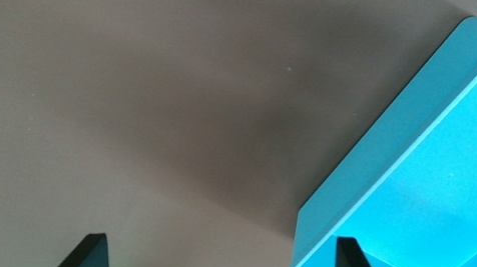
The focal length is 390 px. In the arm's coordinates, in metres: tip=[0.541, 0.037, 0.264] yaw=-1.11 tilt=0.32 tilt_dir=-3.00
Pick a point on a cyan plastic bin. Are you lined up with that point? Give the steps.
Cyan plastic bin: at (450, 193)
Going straight down, the gripper lands at: (264, 57)
Error right in the image ≈ 0.220 m
Error up in the image ≈ -0.159 m
Image right, in the arm's axes = (cos(yaw), sin(yaw)) = (cos(-1.11), sin(-1.11)) = (0.445, -0.896)
Image up, in the arm's axes = (-sin(yaw), cos(yaw)) = (0.896, 0.445)
Move = error right × image right + error up × image up = 0.220 × (0.445, -0.896) + (-0.159) × (0.896, 0.445) = (-0.045, -0.268) m
Target = tip + move = (0.541, 0.037) + (-0.045, -0.268) = (0.496, -0.231) m
Length of the move = √((-0.045)² + (-0.268)²) = 0.272 m
Lined up (within 0.02 m)? 0.272 ≥ 0.02, so no
